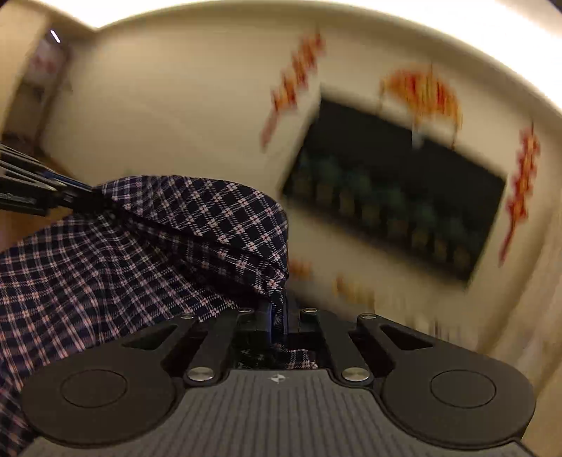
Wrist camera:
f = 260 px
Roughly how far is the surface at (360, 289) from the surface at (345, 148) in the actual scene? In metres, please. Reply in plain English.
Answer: The vector from the surface at (360, 289) to the surface at (345, 148) has a length of 0.952 metres.
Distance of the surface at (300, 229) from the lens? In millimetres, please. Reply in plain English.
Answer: Looking through the camera, the surface at (300, 229) is about 1841 millimetres away.
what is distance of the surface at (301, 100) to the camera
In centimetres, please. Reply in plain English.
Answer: The surface at (301, 100) has a depth from the camera of 179.3 centimetres.
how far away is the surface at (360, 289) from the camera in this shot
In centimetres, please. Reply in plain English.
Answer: Looking through the camera, the surface at (360, 289) is about 171.6 centimetres away.
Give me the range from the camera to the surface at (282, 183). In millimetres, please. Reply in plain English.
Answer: The camera is separated from the surface at (282, 183) by 1863 millimetres.
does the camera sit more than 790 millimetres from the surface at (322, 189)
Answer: Yep.
